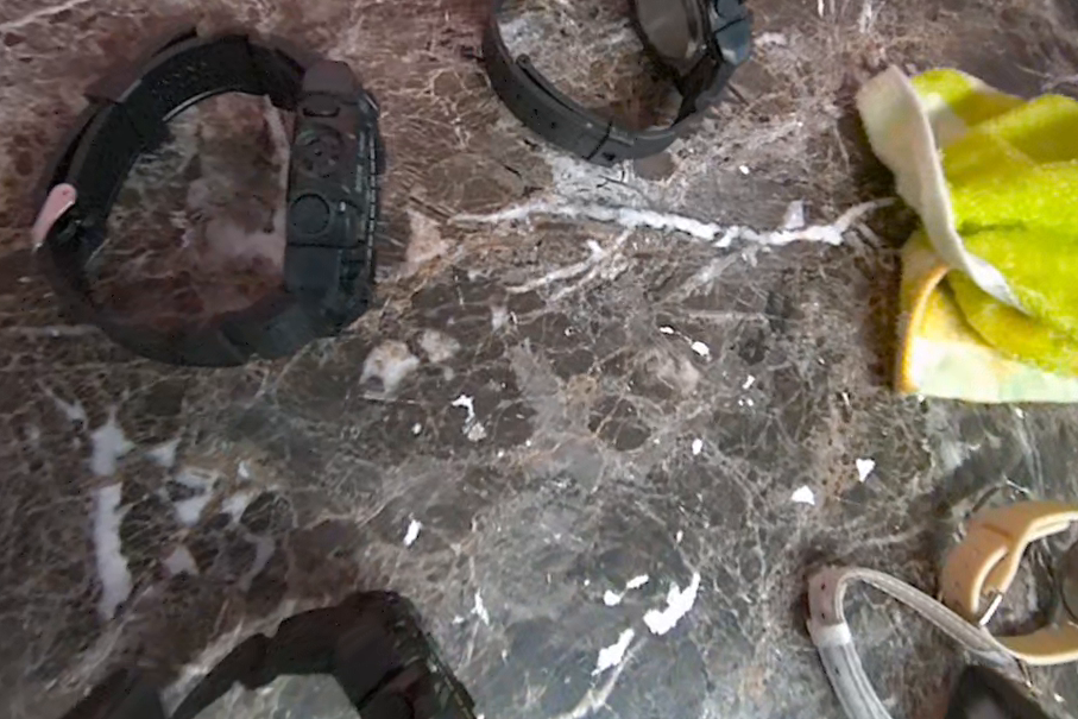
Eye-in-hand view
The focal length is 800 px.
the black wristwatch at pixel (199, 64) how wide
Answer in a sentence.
To fit around the black wristwatch at pixel (199, 64), the fingers should spread 7.2 centimeters.

